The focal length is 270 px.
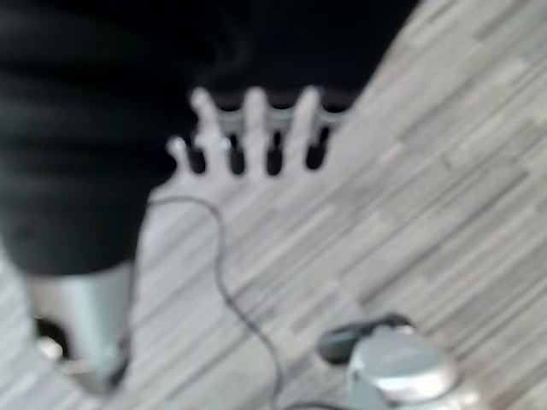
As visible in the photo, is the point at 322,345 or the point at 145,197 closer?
the point at 145,197

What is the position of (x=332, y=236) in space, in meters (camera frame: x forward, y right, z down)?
(0.608, 0.163, 0.041)

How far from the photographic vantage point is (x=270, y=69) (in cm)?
9.3

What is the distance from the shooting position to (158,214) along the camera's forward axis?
27.58 inches

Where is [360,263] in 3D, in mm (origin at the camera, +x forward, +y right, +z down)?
(590, 218, 99)

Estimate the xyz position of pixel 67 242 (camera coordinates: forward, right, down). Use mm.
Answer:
(133, -95, 12)

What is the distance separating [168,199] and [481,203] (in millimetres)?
710

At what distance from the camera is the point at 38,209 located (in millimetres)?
120

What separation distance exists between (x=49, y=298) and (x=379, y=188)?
0.600 metres

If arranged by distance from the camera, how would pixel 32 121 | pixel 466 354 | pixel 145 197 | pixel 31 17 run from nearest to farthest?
pixel 31 17 < pixel 32 121 < pixel 145 197 < pixel 466 354

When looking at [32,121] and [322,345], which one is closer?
[32,121]

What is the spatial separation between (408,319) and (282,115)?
57.2 cm

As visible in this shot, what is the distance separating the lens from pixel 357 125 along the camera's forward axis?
2.051 feet

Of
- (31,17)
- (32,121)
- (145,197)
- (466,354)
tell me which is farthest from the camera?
(466,354)

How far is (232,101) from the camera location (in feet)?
0.356

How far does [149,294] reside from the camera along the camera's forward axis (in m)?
0.677

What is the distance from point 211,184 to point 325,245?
316mm

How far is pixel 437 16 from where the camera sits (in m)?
0.621

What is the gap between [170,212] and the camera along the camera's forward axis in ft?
2.281

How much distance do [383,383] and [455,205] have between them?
0.409 metres

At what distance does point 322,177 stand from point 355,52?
0.519 m

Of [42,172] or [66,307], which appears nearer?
[42,172]

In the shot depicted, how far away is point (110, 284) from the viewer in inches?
6.31
